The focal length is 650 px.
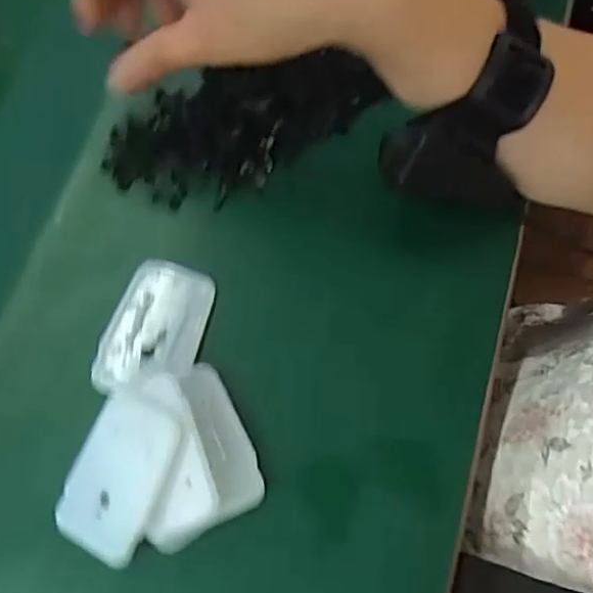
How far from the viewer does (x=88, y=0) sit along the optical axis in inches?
11.99

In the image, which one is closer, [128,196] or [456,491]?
[456,491]

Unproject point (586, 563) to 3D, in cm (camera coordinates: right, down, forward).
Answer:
(14.0, 12.9, 30.6)

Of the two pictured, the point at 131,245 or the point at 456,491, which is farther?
the point at 131,245

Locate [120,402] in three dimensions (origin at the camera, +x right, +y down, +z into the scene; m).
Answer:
(-0.082, 0.050, 0.308)

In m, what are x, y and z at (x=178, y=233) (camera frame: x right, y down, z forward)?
(-0.063, -0.034, 0.356)

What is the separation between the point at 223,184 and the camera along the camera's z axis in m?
0.364

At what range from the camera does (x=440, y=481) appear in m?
0.318

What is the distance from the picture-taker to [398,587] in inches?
11.87

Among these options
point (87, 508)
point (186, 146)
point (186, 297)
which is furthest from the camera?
point (186, 146)

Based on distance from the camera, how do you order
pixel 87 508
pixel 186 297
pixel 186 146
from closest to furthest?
pixel 87 508 < pixel 186 297 < pixel 186 146

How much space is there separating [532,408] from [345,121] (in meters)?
0.199

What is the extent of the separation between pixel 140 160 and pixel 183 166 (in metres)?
0.023

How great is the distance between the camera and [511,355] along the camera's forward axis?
1.427ft

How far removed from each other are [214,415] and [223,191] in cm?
12.5

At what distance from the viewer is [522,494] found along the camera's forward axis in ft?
1.130

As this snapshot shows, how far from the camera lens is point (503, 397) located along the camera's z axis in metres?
0.403

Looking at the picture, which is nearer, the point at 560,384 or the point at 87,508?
the point at 87,508

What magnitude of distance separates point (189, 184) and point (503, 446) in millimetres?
232

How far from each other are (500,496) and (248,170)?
0.230 meters

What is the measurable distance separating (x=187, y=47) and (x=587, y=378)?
0.270m

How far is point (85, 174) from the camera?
1.181 feet

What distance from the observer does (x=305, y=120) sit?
0.373m
